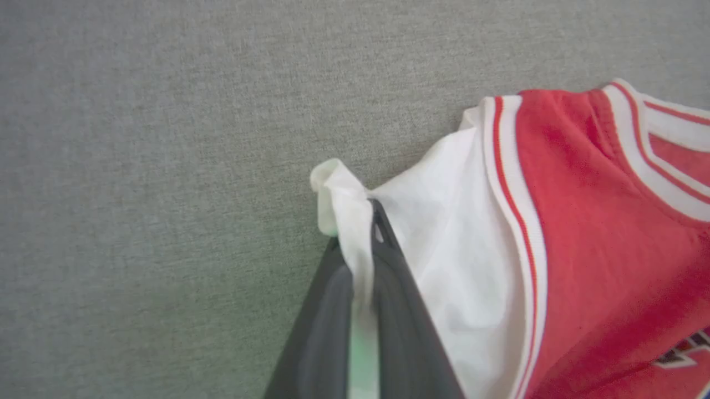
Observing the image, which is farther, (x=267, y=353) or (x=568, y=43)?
(x=568, y=43)

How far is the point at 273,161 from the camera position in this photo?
0.435ft

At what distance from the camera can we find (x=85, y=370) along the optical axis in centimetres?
12.1

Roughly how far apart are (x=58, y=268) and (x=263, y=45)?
5.85 inches

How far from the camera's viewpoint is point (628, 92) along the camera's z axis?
152 mm

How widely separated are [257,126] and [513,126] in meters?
0.133

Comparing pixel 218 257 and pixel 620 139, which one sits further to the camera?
pixel 620 139

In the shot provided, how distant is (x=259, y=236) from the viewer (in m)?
0.129

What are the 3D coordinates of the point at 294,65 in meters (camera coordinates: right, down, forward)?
(-0.030, -0.063, 0.139)

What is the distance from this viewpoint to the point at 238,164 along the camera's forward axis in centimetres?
13.1

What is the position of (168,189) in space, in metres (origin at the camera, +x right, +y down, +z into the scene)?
(-0.088, 0.000, 0.129)

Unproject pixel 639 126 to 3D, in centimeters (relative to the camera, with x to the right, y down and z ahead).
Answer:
(16.8, -3.7, 15.2)

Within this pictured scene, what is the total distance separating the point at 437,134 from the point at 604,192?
4.06 inches

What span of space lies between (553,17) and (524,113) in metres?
0.065

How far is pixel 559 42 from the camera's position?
0.499ft

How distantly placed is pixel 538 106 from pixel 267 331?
7.15 inches

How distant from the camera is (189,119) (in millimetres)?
132

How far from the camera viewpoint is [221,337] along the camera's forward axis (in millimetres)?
125

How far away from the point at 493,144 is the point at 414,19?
8.0cm

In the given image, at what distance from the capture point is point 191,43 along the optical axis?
0.137 m
